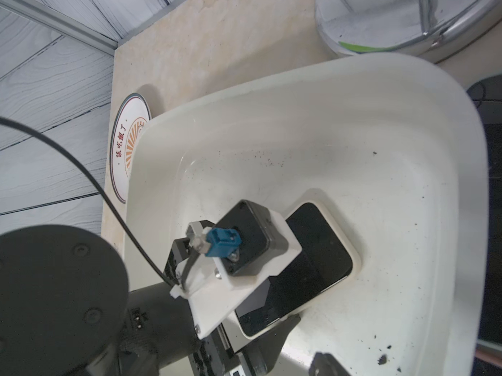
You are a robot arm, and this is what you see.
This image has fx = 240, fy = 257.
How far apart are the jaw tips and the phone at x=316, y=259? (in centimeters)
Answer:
Approximately 12.8 cm.
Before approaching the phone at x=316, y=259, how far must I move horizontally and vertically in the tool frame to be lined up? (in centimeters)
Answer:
Right by 6.6 cm, down by 3.3 cm.
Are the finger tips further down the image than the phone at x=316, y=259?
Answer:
Yes.
